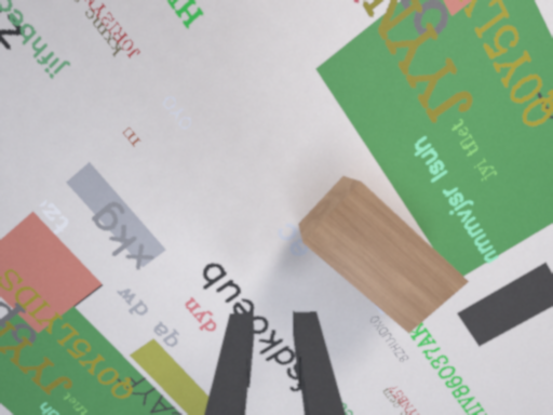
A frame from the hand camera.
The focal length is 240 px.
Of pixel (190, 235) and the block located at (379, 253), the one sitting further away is pixel (190, 235).
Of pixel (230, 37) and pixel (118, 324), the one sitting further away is pixel (118, 324).
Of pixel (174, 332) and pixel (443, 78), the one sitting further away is pixel (174, 332).
